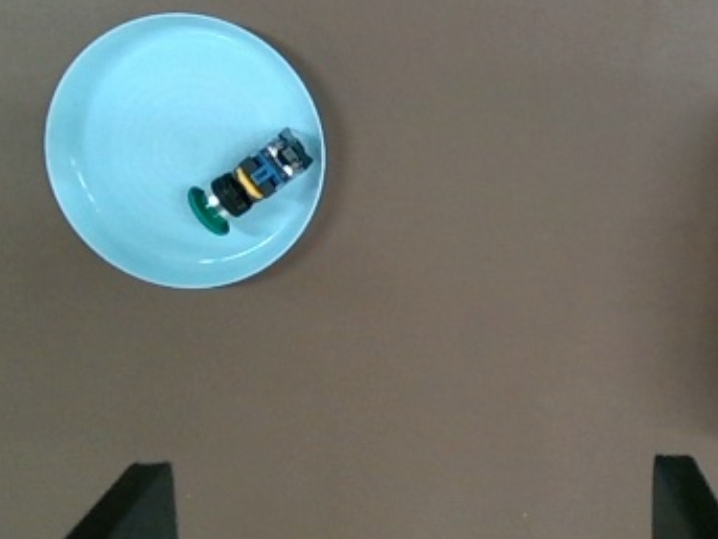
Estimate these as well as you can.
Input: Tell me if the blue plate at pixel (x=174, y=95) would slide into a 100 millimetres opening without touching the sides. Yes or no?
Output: no
